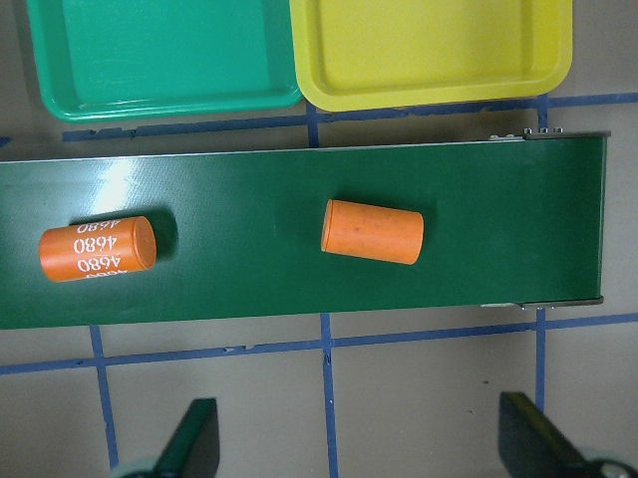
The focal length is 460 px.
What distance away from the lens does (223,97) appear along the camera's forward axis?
0.45 m

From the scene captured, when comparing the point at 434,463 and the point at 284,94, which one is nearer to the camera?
the point at 284,94

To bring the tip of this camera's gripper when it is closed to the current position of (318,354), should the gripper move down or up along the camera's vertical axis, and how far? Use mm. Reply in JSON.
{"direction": "down", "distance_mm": 69}

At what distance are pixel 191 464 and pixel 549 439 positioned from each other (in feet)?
0.29

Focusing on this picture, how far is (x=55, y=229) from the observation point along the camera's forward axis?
0.40 meters

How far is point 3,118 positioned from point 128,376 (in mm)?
294

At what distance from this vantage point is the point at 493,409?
0.53 metres

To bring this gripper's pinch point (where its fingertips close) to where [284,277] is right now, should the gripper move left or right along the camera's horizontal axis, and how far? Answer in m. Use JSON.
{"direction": "left", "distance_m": 0.045}

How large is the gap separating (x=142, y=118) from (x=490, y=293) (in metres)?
0.36

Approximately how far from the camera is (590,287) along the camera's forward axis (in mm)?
430

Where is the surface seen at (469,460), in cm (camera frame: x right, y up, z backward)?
(17.2, -25.8, -53.9)

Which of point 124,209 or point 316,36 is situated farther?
point 316,36

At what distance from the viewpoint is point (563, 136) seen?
0.41m

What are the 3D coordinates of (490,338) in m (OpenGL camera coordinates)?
(0.188, -0.110, -0.514)

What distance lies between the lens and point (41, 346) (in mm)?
496

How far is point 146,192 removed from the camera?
406 millimetres

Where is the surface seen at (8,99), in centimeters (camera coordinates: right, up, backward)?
(-30.7, 13.8, -45.2)

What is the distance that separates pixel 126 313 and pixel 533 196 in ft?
1.26

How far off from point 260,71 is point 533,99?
0.28 meters

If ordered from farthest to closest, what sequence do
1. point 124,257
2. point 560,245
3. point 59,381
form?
point 59,381 → point 560,245 → point 124,257

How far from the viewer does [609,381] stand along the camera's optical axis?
529mm

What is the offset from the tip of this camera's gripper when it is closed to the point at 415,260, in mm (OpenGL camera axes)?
(70, 39, -242)

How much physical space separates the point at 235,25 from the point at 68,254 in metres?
0.26

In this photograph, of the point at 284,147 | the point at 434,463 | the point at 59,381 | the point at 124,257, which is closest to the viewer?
the point at 124,257

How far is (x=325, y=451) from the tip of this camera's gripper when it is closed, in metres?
0.41

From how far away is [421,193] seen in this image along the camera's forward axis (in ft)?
1.36

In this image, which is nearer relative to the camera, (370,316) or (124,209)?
(124,209)
